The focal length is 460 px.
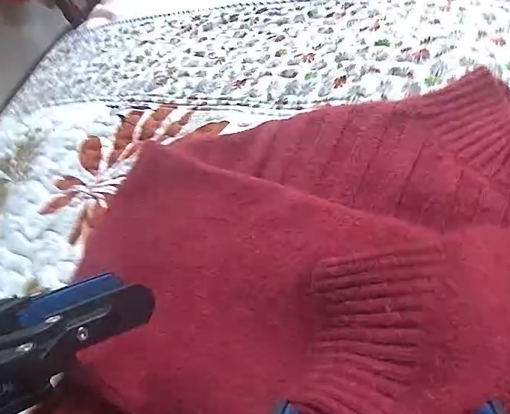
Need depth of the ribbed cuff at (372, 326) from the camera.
6.4 inches, roughly.
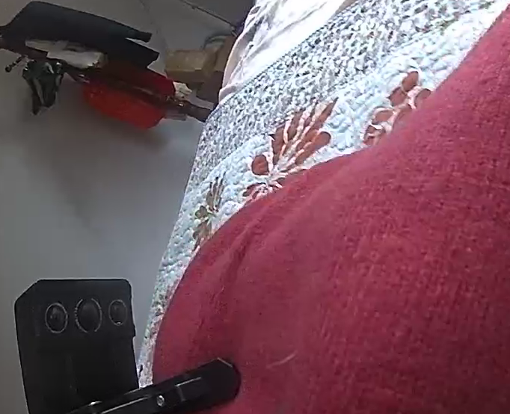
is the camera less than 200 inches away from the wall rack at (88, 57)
yep
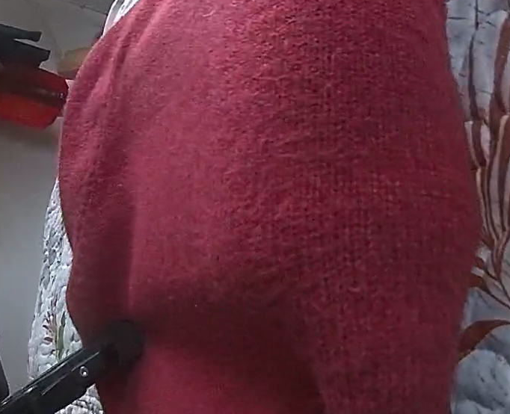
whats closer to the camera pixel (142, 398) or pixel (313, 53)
Pretty sure it's pixel (313, 53).
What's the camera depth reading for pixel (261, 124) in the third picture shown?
Maybe 4.1 inches.
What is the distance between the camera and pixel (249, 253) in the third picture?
Looks like 4.0 inches.
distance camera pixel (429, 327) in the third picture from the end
Looks like 5.6 inches.
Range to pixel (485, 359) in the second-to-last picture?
I'd estimate 2.6 inches.
